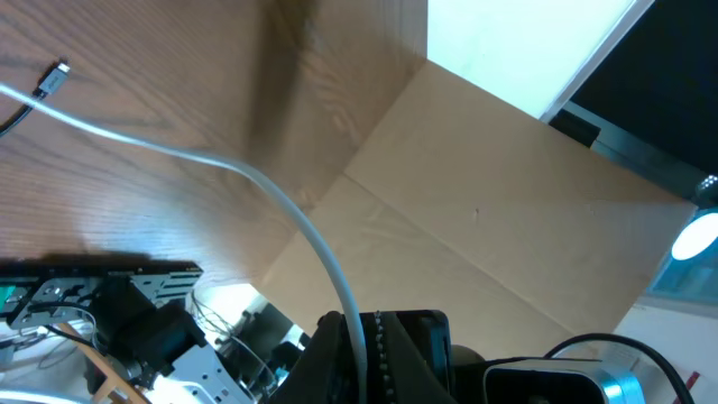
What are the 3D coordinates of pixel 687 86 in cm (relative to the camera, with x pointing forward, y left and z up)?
(68.7, -62.1, 22.0)

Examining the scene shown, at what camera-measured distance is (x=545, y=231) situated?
900mm

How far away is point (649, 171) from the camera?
88.4 centimetres

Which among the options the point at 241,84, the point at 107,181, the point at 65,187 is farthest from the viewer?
the point at 241,84

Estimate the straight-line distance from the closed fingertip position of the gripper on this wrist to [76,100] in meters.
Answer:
0.37

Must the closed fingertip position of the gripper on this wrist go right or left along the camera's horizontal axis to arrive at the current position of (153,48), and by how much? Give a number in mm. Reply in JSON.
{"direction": "left", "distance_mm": 204}

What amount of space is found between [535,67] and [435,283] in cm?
55.7

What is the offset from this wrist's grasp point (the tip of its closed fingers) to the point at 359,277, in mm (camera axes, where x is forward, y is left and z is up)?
(878, 4, -167)

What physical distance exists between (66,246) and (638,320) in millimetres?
2702

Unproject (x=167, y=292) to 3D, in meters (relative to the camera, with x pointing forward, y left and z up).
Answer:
(0.613, 0.328, -0.152)

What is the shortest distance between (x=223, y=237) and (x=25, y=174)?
0.39m

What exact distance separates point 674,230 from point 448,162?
0.55m

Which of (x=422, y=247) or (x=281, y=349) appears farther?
(x=281, y=349)

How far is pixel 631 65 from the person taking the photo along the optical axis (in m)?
0.71

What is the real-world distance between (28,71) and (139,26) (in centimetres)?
9.5

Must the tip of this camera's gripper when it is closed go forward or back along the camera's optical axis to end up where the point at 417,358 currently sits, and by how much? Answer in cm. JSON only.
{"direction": "back", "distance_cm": 2.7}

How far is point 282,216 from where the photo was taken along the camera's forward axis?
881 mm

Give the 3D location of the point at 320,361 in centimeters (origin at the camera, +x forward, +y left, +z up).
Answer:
(6.7, 0.8, -2.9)

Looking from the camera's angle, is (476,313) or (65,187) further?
(476,313)

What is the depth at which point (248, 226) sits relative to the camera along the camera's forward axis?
2.512ft

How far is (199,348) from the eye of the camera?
44.1cm

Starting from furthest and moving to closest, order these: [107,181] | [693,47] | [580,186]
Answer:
1. [580,186]
2. [693,47]
3. [107,181]

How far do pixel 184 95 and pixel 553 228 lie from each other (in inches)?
33.56

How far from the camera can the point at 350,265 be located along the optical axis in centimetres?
98.3

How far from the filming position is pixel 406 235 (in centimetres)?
96.7

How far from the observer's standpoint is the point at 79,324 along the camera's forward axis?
1.566 ft

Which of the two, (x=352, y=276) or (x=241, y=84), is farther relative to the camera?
(x=352, y=276)
